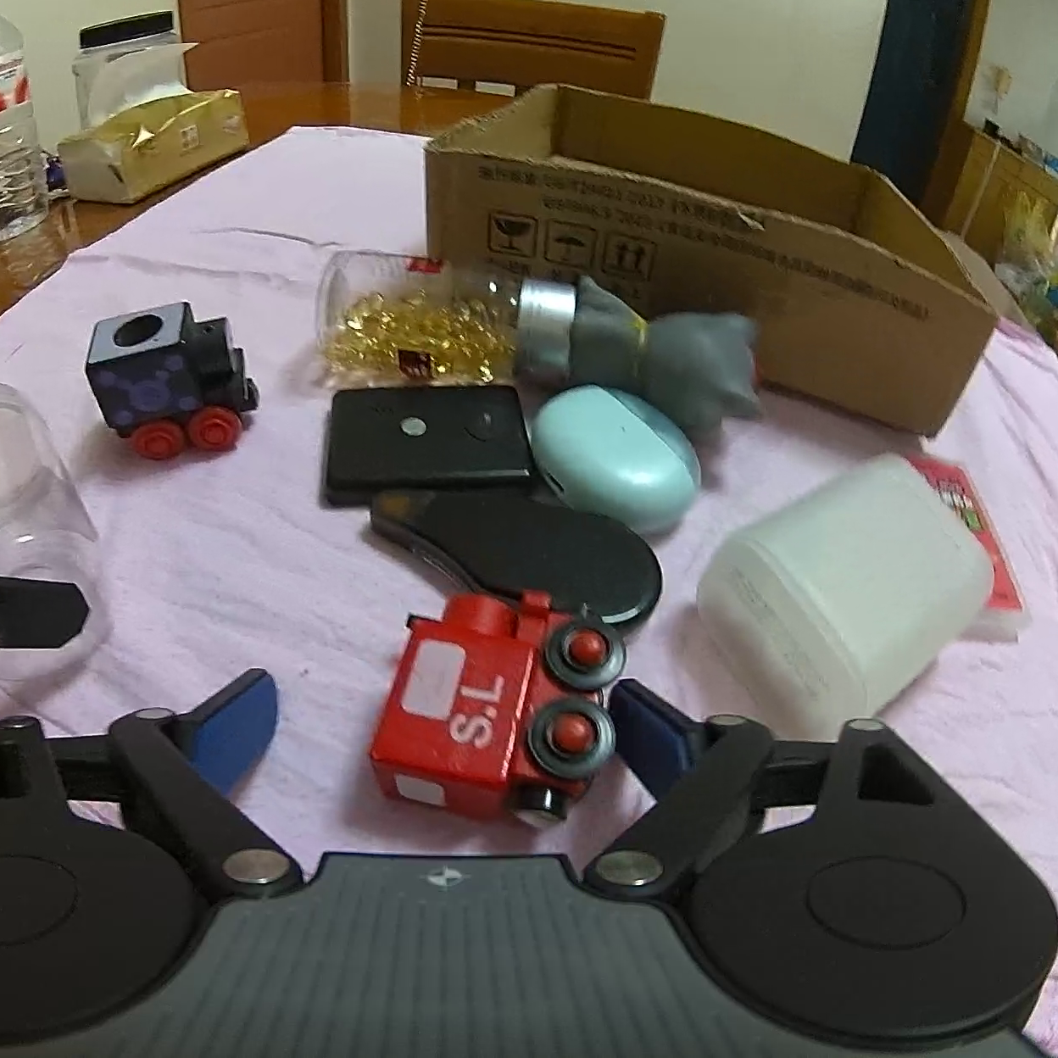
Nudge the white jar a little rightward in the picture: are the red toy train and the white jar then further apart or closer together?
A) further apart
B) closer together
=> A
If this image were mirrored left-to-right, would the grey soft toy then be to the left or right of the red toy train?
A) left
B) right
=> A
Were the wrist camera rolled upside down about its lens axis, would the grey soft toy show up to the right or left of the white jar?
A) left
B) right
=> B
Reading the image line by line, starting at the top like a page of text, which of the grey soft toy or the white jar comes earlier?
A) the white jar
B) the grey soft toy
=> B
